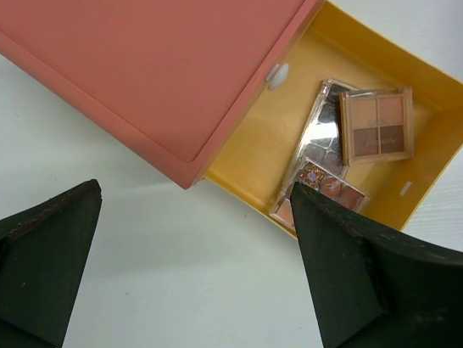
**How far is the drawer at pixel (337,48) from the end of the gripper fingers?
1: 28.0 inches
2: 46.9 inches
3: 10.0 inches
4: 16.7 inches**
3

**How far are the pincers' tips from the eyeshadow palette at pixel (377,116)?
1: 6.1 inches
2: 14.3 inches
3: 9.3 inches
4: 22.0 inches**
3

